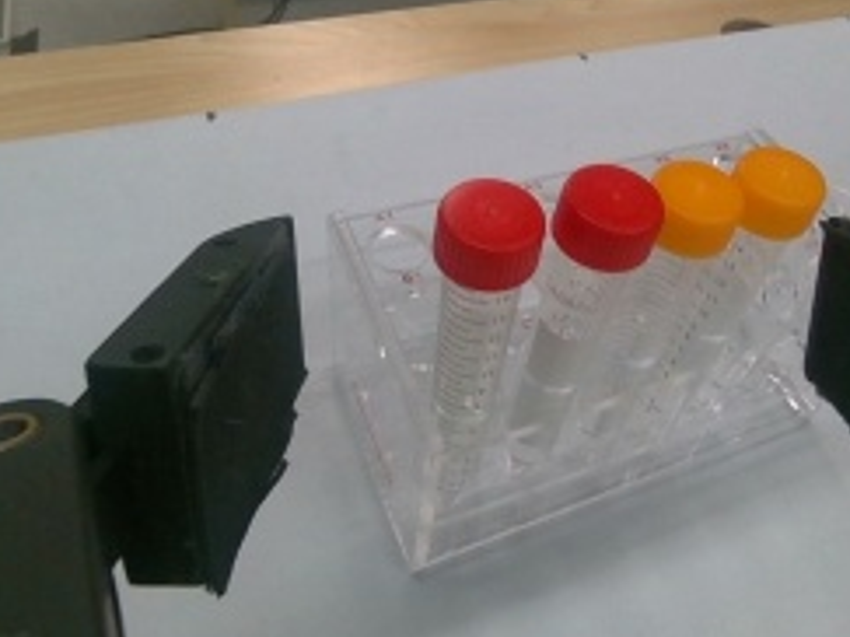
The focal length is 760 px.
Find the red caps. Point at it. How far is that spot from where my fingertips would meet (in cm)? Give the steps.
Where the fingertips would meet: at (546, 268), depth ≈ 11.2 cm
Red caps: at (491, 236), depth ≈ 13.9 cm
Forward = object depth - fingertip depth = 13.9 - 11.2 = 2.7 cm
Right of the fingertips ≈ -0.8 cm
Down from the fingertips ≈ -0.5 cm
Total distance = √(forward² + right² + down²) = √(2.7² + (-0.8)² + (-0.5)²) = 2.9 cm
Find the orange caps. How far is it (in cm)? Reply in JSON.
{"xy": [732, 204], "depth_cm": 16.3}
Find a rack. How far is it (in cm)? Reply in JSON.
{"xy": [613, 449], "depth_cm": 23.5}
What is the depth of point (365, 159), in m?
0.344
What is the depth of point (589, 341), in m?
0.174
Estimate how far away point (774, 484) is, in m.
0.254
